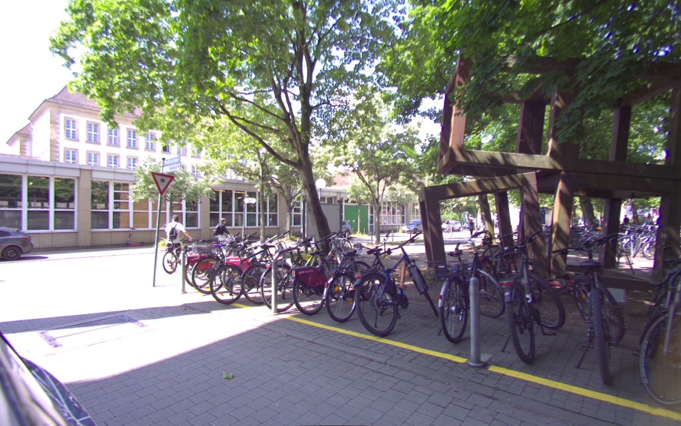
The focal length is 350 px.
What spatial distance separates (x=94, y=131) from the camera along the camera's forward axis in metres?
59.0

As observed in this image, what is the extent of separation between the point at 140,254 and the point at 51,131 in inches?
1781

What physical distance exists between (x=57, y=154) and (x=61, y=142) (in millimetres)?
1849

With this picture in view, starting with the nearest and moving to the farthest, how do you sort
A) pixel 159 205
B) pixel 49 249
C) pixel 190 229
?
1. pixel 49 249
2. pixel 159 205
3. pixel 190 229

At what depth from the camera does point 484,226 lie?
54.9 feet

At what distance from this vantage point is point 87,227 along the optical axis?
20.9m

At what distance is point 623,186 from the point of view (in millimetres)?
6787

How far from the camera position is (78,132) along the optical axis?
53582 millimetres

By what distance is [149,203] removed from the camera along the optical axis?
24.1 metres

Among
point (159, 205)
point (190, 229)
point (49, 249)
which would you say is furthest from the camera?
point (190, 229)

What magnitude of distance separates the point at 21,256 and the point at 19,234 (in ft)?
13.4

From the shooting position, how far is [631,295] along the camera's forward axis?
6630 mm

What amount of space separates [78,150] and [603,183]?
64.8 m

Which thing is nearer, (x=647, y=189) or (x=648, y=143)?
(x=647, y=189)

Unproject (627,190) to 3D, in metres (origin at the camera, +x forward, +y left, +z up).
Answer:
(6.81, -5.62, 0.40)

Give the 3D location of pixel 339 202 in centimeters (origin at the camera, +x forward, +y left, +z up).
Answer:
(1422, -18, 34)

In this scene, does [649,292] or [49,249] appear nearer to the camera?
[649,292]

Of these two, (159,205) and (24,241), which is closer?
(24,241)

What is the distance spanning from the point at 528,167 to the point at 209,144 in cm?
1071

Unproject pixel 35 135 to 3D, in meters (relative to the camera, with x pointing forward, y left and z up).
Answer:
(58.20, 49.35, 12.22)

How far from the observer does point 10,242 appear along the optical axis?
15730mm

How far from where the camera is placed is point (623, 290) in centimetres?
675

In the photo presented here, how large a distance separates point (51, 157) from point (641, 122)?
67.4 metres
